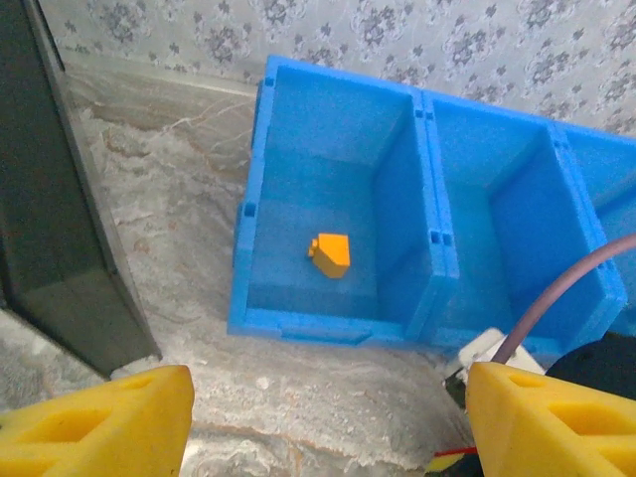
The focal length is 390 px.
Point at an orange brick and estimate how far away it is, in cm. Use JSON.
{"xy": [331, 254], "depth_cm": 36.1}
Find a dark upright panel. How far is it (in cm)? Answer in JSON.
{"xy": [60, 199], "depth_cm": 17.9}
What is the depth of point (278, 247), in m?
0.388
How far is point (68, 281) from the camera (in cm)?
16.5
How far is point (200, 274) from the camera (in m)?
0.361
